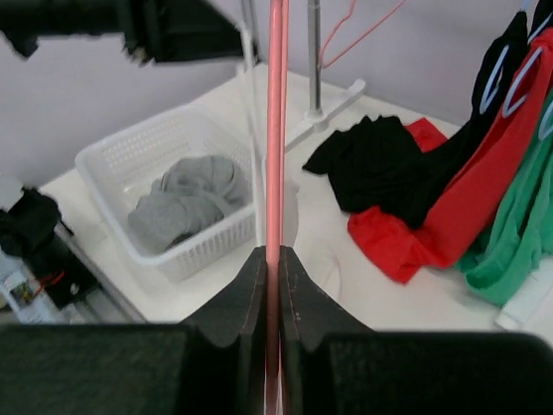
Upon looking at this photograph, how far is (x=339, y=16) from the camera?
2.965ft

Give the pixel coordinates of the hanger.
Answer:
(275, 115)

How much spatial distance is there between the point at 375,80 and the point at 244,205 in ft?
1.59

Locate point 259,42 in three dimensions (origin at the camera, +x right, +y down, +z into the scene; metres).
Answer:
(-0.049, -0.483, 1.133)

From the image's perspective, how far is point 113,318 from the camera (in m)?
0.57

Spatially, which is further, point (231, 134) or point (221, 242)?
point (231, 134)

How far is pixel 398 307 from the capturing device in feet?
1.76

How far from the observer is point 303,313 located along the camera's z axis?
8.4cm

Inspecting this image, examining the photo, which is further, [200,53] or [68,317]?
[68,317]

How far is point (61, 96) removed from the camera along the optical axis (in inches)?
32.62

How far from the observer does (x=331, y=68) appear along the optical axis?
100.9 cm

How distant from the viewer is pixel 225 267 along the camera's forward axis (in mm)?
614

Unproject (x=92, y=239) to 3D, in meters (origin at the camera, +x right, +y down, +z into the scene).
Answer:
(-0.329, 0.058, 0.690)

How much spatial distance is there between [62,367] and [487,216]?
498mm

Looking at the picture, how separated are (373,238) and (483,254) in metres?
0.16

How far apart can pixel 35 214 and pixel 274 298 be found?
1.835ft

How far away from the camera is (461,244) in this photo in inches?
19.78

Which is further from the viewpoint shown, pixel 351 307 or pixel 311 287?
pixel 351 307
